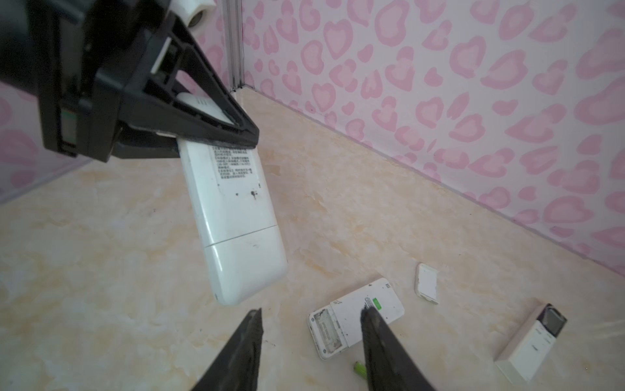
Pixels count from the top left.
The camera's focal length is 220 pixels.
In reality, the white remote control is 2.0 in wide.
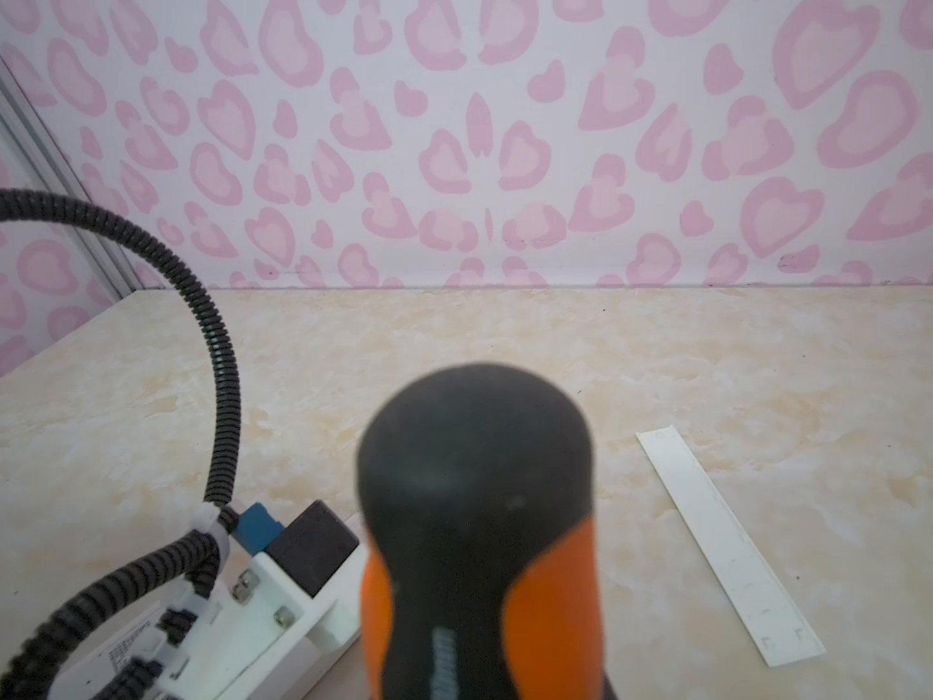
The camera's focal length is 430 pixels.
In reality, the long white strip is 1.2 in wide.
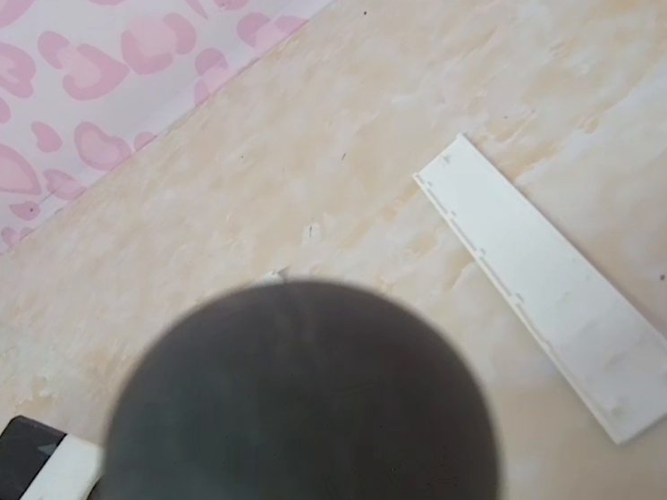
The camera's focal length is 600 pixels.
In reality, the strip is 1.2 in wide.
